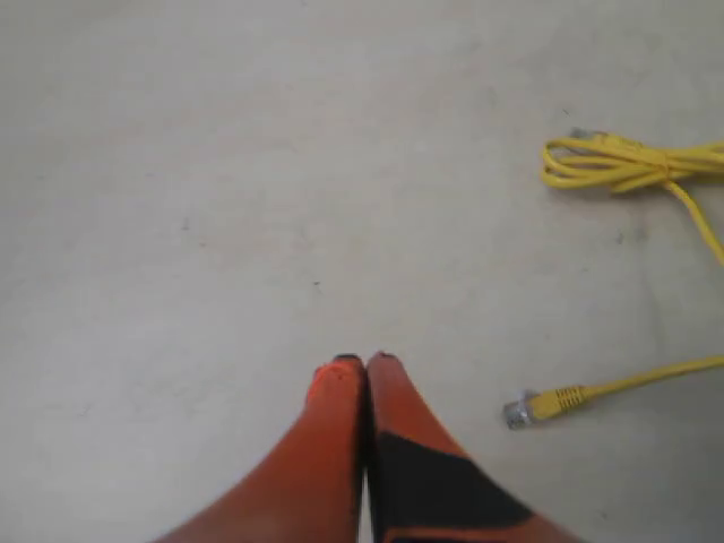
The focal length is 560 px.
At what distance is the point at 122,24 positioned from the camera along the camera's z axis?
15.03 inches

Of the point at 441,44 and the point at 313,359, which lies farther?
the point at 441,44

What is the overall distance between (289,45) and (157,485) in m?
0.272

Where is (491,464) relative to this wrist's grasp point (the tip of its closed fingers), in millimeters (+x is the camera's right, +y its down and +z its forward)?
(63, 75, 156)

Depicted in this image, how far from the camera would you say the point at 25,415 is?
0.956 ft

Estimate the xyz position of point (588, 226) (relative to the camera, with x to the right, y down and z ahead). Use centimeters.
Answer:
(12.9, -1.1, 31.6)

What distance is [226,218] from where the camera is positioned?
0.326 meters

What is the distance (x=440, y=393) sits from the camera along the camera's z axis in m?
0.287

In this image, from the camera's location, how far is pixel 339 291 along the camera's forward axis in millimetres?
308

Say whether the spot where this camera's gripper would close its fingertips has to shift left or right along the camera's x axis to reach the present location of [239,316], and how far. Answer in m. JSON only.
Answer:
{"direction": "left", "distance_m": 0.068}

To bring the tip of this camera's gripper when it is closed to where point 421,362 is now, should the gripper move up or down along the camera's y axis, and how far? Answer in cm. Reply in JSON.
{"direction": "down", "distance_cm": 2.9}

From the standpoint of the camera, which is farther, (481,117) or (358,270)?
(481,117)

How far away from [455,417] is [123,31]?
326mm

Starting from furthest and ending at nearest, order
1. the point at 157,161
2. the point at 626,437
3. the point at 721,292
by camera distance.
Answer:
the point at 157,161 → the point at 721,292 → the point at 626,437

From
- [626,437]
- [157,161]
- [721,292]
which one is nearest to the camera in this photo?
[626,437]

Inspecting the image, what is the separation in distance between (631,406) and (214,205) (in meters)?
0.250

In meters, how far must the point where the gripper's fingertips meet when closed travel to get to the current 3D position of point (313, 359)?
0.180

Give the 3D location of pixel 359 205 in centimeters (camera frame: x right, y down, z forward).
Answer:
(-0.1, -2.4, 32.5)

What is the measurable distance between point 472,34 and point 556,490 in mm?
274

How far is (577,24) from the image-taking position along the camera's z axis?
36.5 cm

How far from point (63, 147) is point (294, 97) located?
5.73 inches

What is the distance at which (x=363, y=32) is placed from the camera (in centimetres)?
37.0

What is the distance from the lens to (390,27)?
37.1 centimetres

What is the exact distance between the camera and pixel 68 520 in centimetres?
27.4

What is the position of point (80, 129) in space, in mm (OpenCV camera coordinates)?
(-175, -73, 352)

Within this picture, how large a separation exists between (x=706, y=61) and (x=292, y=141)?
0.263m

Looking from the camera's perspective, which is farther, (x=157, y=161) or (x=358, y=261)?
(x=157, y=161)
